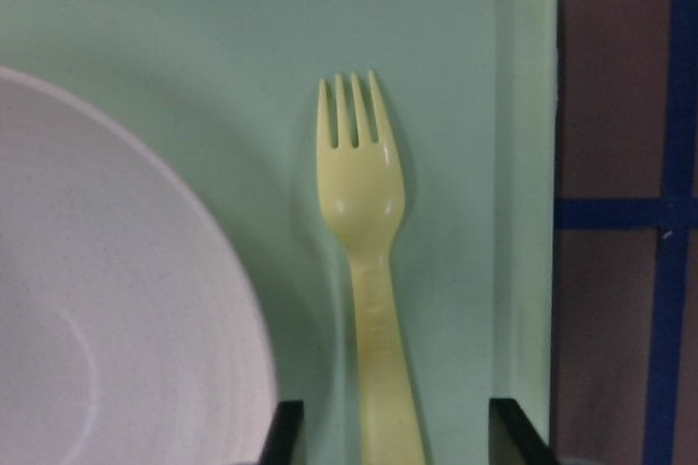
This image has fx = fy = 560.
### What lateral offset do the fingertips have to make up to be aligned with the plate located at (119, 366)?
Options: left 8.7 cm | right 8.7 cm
left 8.7 cm

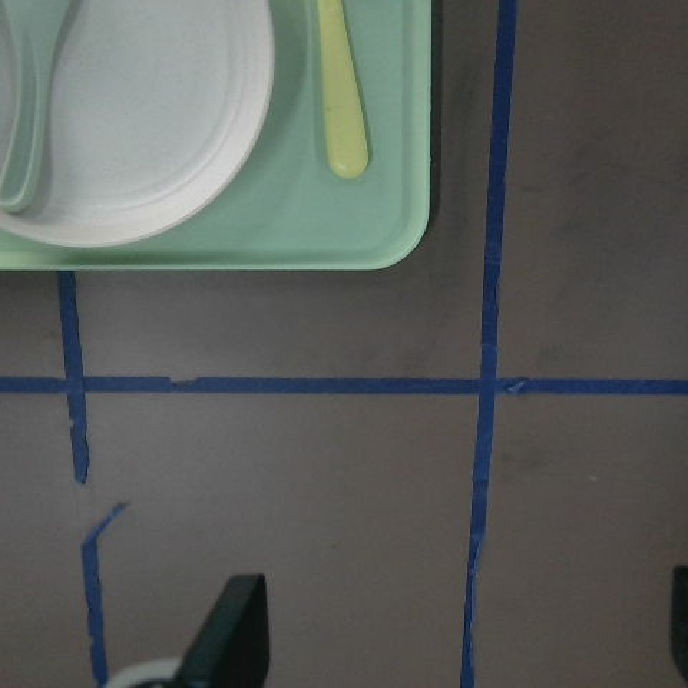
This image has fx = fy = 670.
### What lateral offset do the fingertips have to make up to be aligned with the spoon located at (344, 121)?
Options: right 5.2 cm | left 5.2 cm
left 5.2 cm

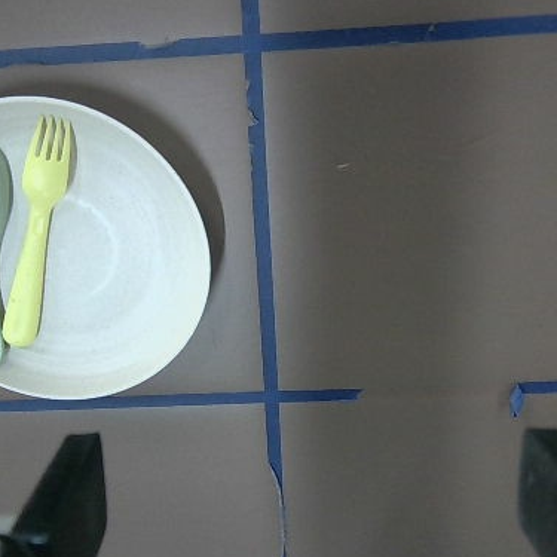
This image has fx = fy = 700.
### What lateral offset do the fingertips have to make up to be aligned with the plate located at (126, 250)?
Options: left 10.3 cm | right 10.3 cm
left 10.3 cm

